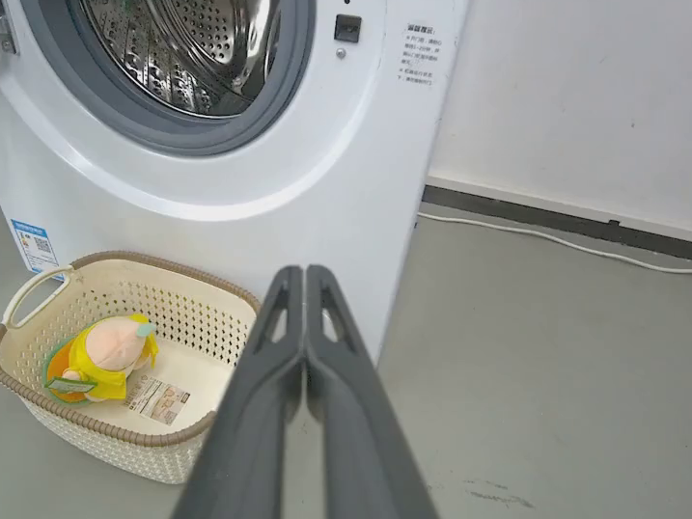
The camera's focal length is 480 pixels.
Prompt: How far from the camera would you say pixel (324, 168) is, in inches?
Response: 19.4 inches

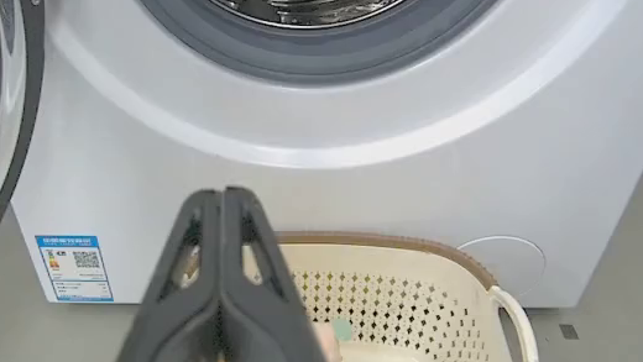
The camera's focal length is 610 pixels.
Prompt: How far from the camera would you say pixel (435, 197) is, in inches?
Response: 23.5 inches

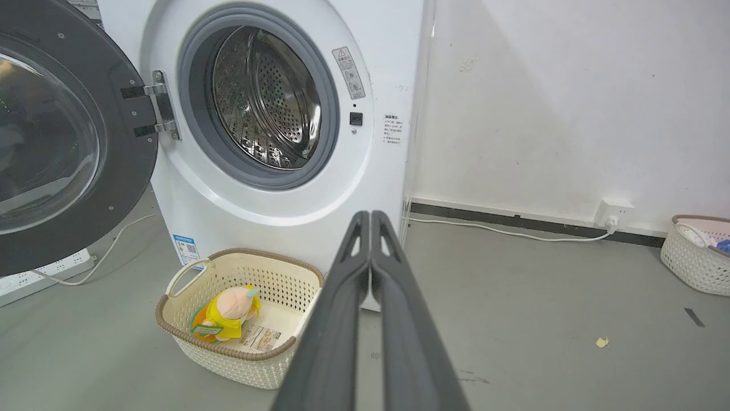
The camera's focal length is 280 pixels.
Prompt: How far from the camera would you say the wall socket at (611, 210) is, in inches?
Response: 35.7 inches

